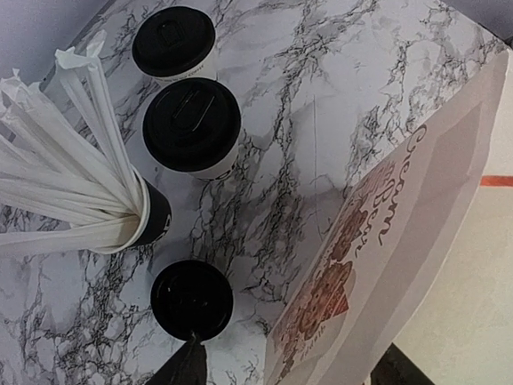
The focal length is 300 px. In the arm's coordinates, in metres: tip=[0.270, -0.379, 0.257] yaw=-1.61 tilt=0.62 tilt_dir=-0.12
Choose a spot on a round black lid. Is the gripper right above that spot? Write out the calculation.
Round black lid: pixel (191, 293)
Going straight down, the gripper lands at: (276, 285)
Error right in the image ≈ -0.095 m
Error up in the image ≈ -0.009 m
Image right, in the arm's axes = (cos(yaw), sin(yaw)) = (cos(-1.61), sin(-1.61)) = (-0.039, -0.999)
Image up, in the arm's axes = (-sin(yaw), cos(yaw)) = (0.999, -0.039)
Move = error right × image right + error up × image up = -0.095 × (-0.039, -0.999) + (-0.009) × (0.999, -0.039) = (-0.005, 0.095) m
Target = tip + move = (0.270, -0.379) + (-0.005, 0.095) = (0.265, -0.284) m
Length of the move = √((-0.005)² + 0.095²) = 0.095 m
Lined up (within 0.02 m)? 0.095 ≥ 0.02, so no
